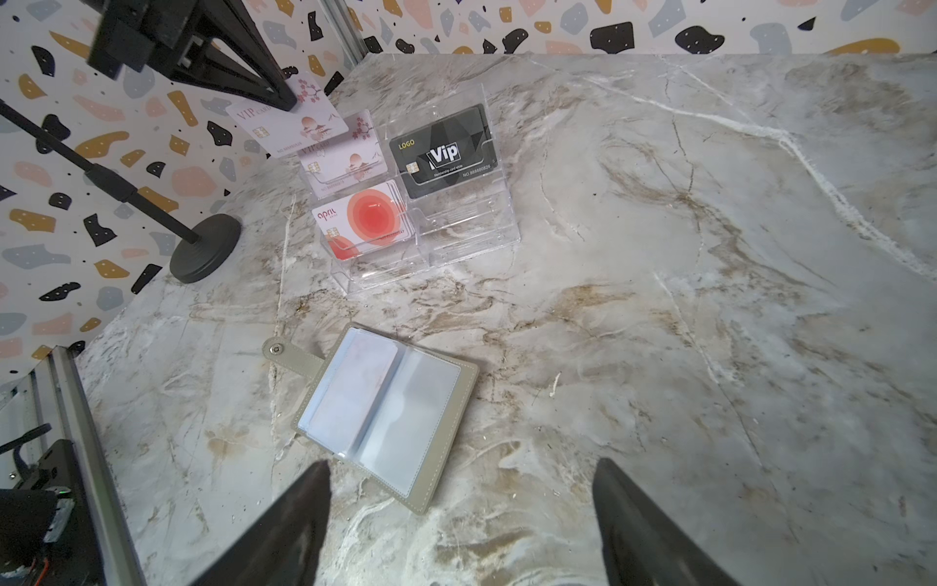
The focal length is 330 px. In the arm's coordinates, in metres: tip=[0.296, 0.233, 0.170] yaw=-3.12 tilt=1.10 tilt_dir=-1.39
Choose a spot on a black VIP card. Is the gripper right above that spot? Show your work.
Black VIP card: at (444, 153)
Going straight down, the gripper lands at: (535, 513)
Gap right in the picture ≈ -0.041 m
Gap up in the picture ≈ 0.264 m
Picture right, in the arm's axes = (cos(yaw), sin(yaw)) = (cos(-3.12), sin(-3.12)) = (-1.000, -0.022)
Picture up, in the arm's axes = (-sin(yaw), cos(yaw)) = (0.022, -1.000)
Move = gap right × picture right + gap up × picture up = -0.041 × (-1.000, -0.022) + 0.264 × (0.022, -1.000) = (0.047, -0.263) m
New position = tip + move = (0.296, 0.233) + (0.047, -0.263) = (0.343, -0.030) m
Length of the move = √(0.047² + (-0.263)²) = 0.267 m
Lined up (within 0.02 m)? 0.267 ≥ 0.02, so no
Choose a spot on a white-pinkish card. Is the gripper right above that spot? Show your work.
White-pinkish card: at (291, 131)
Going straight down, the gripper lands at: (535, 513)
Gap right in the picture ≈ -0.163 m
Gap up in the picture ≈ 0.263 m
Picture right, in the arm's axes = (cos(yaw), sin(yaw)) = (cos(-3.12), sin(-3.12)) = (-1.000, -0.022)
Picture up, in the arm's axes = (-sin(yaw), cos(yaw)) = (0.022, -1.000)
Move = gap right × picture right + gap up × picture up = -0.163 × (-1.000, -0.022) + 0.263 × (0.022, -1.000) = (0.169, -0.259) m
New position = tip + move = (0.296, 0.233) + (0.169, -0.259) = (0.465, -0.026) m
Length of the move = √(0.169² + (-0.259)²) = 0.309 m
Lined up (within 0.02 m)? 0.309 ≥ 0.02, so no
